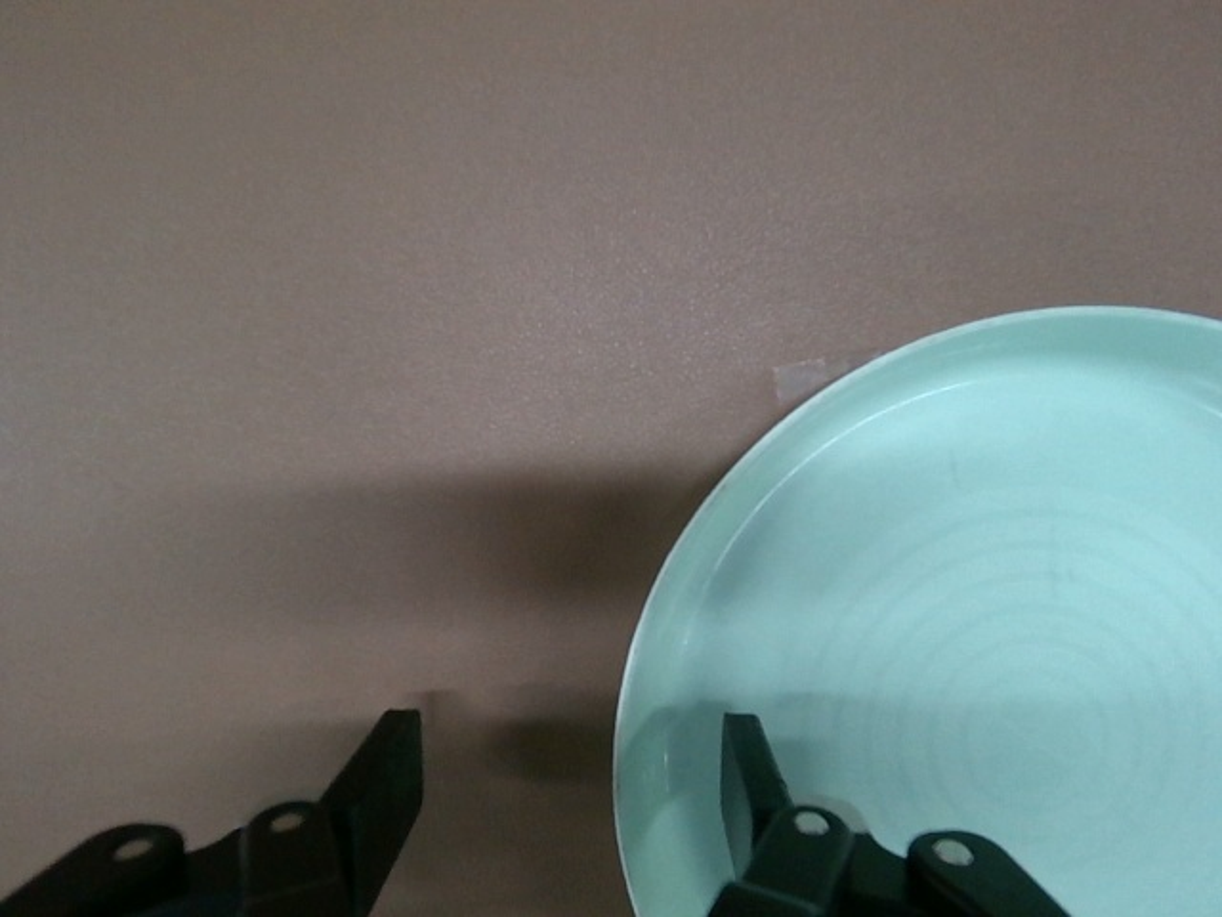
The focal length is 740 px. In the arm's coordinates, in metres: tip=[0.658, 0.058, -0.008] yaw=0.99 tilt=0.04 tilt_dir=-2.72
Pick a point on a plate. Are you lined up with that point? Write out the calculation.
Plate: at (879, 650)
Going straight down, the gripper lands at: (570, 746)
Offset right in the image ~ 0.068 m
Offset up in the image ~ 0.021 m
Image right, in the arm's axes = (cos(yaw), sin(yaw)) = (cos(0.99), sin(0.99)) = (0.549, 0.836)
Image up, in the arm's axes = (-sin(yaw), cos(yaw)) = (-0.836, 0.549)
Move = offset right * image right + offset up * image up = 0.068 * (0.549, 0.836) + 0.021 * (-0.836, 0.549) = (0.020, 0.068) m
Goal = tip + move = (0.658, 0.058) + (0.020, 0.068) = (0.678, 0.126) m
Length of the move = sqrt(0.020**2 + 0.068**2) = 0.071 m
Lined up (within 0.02 m)? 0.071 >= 0.02, so no
